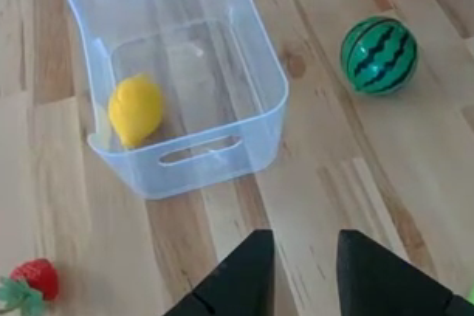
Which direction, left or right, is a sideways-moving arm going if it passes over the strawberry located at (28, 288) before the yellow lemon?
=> right
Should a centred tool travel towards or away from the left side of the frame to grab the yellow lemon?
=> towards
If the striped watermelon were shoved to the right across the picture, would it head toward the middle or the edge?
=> the edge
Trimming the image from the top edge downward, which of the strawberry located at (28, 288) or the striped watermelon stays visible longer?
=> the strawberry
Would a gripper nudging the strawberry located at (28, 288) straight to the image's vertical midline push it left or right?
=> right
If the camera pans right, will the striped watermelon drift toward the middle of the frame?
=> yes
